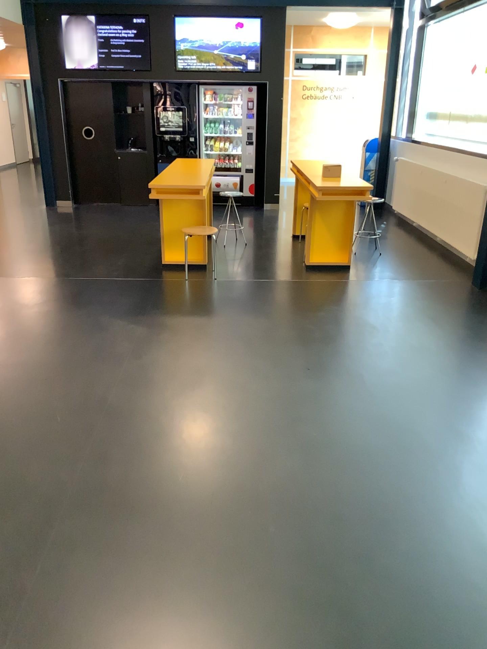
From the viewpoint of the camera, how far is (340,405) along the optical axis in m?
3.02

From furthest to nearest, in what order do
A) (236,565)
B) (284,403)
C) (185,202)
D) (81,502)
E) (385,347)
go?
(185,202), (385,347), (284,403), (81,502), (236,565)

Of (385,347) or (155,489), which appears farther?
(385,347)

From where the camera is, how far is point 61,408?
2938 mm

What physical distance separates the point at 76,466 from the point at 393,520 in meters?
1.41

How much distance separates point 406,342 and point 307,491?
6.03ft

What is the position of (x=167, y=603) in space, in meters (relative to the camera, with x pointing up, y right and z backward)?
(-0.96, -0.25, -1.81)

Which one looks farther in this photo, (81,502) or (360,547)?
(81,502)

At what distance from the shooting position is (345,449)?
2635 mm

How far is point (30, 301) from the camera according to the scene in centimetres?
448

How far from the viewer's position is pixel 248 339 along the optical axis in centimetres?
386

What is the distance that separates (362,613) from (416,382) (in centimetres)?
174

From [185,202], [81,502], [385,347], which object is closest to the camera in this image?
[81,502]

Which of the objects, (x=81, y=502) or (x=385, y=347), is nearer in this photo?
(x=81, y=502)

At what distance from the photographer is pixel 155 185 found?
4.93 metres

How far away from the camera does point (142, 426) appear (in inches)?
111

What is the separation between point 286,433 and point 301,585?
948 mm

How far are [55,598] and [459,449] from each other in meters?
1.90

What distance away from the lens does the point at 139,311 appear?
4.31 m

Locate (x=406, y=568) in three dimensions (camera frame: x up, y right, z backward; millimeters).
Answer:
(-910, 593, -1958)

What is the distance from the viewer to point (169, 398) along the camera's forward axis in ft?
10.1

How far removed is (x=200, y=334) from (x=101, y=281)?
1.50m

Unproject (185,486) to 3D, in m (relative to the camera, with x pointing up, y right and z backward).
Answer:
(-0.74, -0.25, -2.37)
